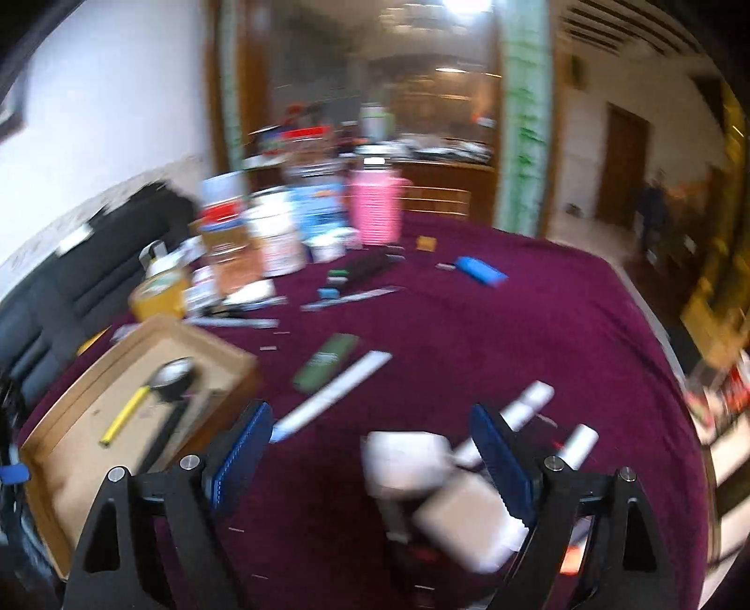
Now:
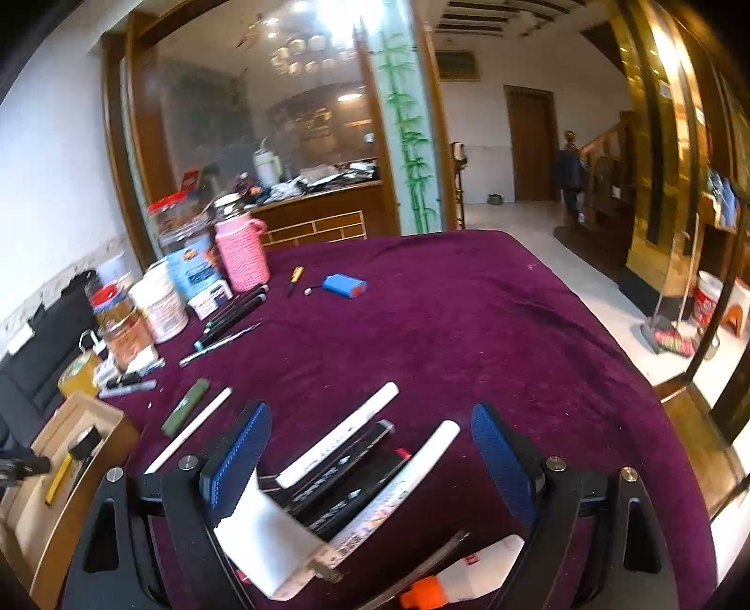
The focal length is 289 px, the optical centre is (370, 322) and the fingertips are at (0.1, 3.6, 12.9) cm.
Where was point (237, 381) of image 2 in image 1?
[388, 346]
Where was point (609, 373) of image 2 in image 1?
[680, 424]
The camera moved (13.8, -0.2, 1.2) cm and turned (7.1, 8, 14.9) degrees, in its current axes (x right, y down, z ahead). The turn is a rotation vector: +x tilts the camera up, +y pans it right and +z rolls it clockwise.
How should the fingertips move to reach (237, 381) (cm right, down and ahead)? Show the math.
Match in image 1: (388, 346)
Lens distortion: too large to triangulate
Depth ≈ 30.0 cm
Right of the camera ≈ -15.1 cm
Down from the camera ≈ 6.7 cm
From the fingertips = (right, down, depth) − fingertips = (-15.1, 6.7, 30.0) − (0.1, 3.6, 12.9) = (-15.2, 3.1, 17.1) cm
If I closed now, would that point be between the fingertips? no
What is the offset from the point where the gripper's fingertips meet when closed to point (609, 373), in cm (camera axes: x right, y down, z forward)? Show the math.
Match in image 1: (680, 424)
Lens distortion: too large to triangulate
Depth ≈ 20.0 cm
Right of the camera ≈ 22.6 cm
Down from the camera ≈ 4.8 cm
From the fingertips = (right, down, depth) − fingertips = (22.6, 4.8, 20.0) − (0.1, 3.6, 12.9) = (22.5, 1.2, 7.1) cm
If I closed now, would that point be between the fingertips? no
